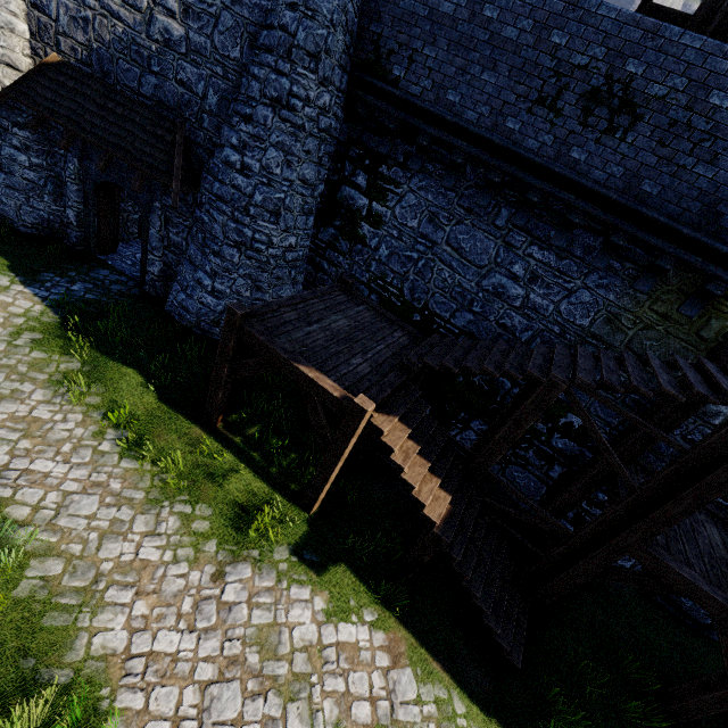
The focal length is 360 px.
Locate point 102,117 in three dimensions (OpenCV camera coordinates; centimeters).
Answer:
(-687, -649, 959)

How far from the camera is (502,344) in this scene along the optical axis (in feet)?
26.5

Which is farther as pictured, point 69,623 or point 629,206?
point 629,206

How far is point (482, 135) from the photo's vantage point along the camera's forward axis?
8.06 m

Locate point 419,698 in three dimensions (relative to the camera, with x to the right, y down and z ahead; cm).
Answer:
(89, 538, 585)

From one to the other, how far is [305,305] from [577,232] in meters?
6.40

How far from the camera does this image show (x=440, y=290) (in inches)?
403

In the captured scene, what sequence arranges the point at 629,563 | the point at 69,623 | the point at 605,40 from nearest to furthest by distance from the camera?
the point at 69,623 → the point at 605,40 → the point at 629,563

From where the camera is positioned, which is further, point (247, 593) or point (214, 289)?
point (214, 289)

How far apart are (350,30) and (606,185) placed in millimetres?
6562

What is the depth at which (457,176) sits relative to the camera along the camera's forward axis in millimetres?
8969

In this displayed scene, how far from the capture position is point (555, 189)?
786 centimetres

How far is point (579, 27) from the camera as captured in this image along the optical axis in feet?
22.3

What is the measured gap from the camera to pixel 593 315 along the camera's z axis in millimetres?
8648

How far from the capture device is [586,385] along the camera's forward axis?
20.3ft

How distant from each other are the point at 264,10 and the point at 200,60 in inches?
78.6

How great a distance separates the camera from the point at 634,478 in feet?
26.9

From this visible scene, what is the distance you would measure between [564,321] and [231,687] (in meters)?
9.65

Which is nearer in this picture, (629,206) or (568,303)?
(629,206)

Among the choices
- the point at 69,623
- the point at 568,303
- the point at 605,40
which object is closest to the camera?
the point at 69,623

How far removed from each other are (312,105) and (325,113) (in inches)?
19.3

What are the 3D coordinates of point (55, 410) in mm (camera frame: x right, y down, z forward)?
(-6489, 968, 7648)

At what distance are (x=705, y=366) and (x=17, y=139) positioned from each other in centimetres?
1828
